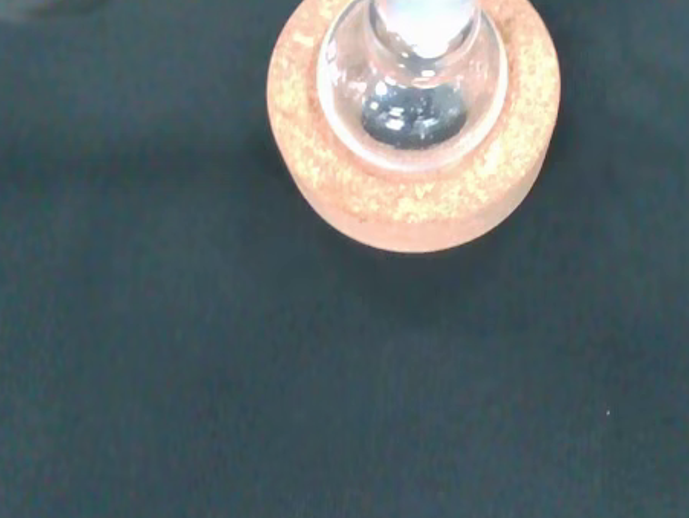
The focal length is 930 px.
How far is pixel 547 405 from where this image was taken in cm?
25.3

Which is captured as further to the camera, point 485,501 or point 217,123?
point 217,123

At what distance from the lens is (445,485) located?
251 millimetres

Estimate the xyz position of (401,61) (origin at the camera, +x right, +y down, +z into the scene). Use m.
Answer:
(0.014, -0.047, 0.224)

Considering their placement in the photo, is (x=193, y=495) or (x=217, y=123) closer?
(x=193, y=495)

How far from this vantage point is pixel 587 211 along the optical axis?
0.871 feet

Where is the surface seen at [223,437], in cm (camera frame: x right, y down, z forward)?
(-3.3, 5.0, 25.9)

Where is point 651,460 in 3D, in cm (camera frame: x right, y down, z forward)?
(8.2, 5.4, 24.7)

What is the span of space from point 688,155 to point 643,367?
0.207 feet

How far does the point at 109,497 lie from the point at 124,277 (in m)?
0.062

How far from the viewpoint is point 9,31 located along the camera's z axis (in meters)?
0.296

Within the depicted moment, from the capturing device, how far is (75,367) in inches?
10.56

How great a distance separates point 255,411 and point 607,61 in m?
0.144

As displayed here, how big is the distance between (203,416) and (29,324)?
0.191 ft

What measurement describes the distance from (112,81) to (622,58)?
15.3cm

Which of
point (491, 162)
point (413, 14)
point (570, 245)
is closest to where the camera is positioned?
point (413, 14)

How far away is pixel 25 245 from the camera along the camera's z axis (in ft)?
0.914

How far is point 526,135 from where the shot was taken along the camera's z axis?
0.244m

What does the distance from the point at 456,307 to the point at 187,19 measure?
122 millimetres

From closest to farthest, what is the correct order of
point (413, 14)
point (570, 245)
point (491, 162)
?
point (413, 14) → point (491, 162) → point (570, 245)

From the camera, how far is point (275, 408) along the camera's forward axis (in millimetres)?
260

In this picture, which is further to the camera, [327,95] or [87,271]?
[87,271]

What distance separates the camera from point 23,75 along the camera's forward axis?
11.49 inches
